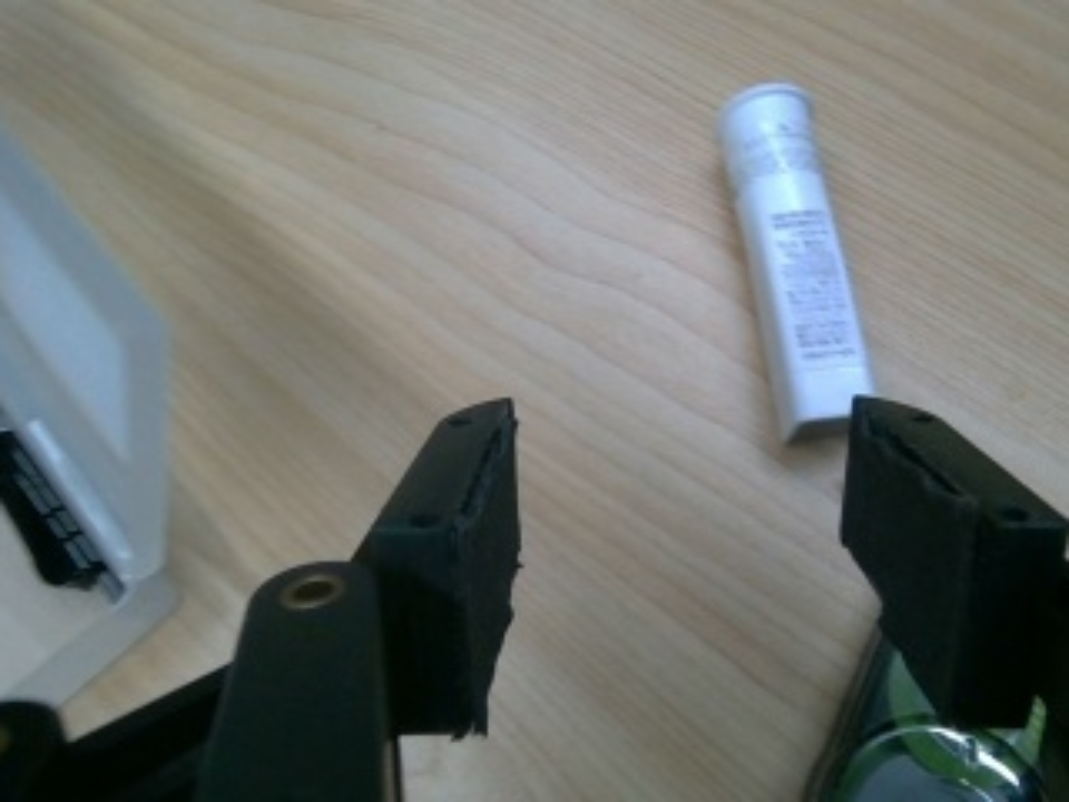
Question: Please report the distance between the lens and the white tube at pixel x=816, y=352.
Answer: about 162 mm

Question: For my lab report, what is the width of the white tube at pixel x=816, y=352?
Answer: about 20 mm

